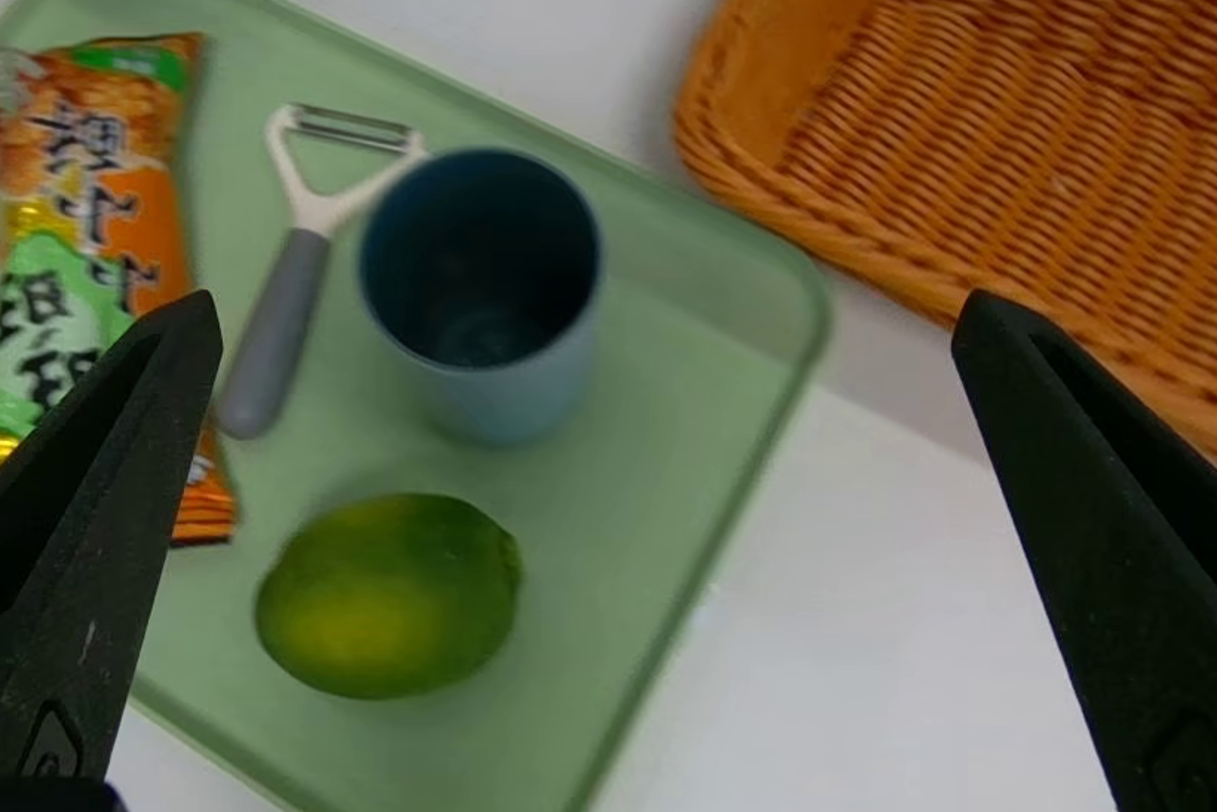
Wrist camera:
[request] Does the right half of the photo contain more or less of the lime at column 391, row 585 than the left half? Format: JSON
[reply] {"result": "less"}
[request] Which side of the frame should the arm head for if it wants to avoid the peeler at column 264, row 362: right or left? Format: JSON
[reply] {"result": "right"}
